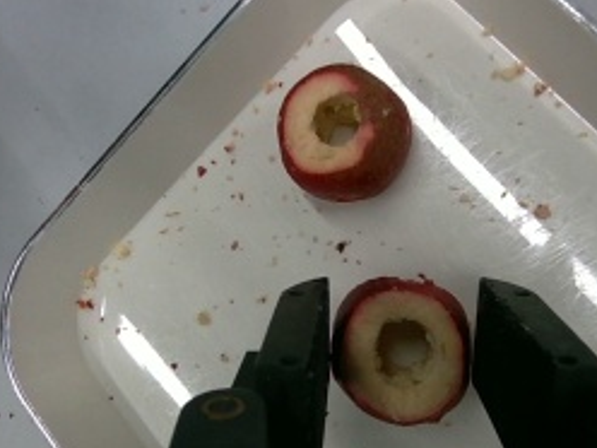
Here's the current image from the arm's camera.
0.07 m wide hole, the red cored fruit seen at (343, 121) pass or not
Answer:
yes
